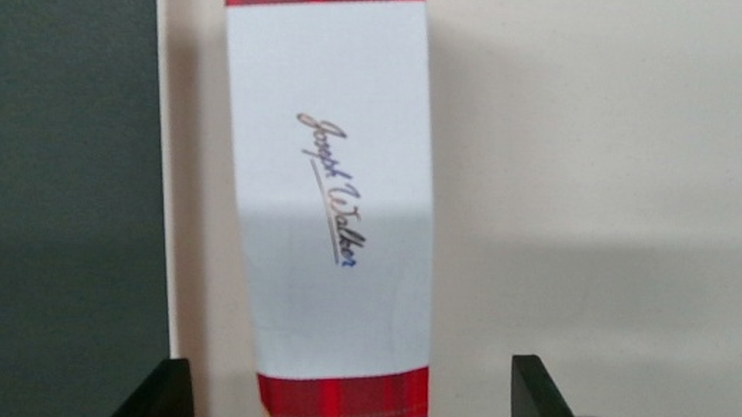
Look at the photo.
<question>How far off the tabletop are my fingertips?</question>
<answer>roughly 3.8 centimeters</answer>
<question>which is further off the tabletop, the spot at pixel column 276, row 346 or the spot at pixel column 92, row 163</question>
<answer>the spot at pixel column 276, row 346</answer>
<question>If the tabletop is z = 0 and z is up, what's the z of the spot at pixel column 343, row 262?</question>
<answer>roughly 8.8 centimeters</answer>
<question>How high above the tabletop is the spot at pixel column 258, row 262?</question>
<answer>roughly 8.8 centimeters</answer>
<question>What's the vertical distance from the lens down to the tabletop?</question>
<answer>roughly 19.3 centimeters</answer>
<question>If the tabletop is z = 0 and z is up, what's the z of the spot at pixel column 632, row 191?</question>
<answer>roughly 0.0 centimeters</answer>
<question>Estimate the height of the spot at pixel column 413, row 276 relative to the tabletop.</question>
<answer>roughly 8.7 centimeters</answer>
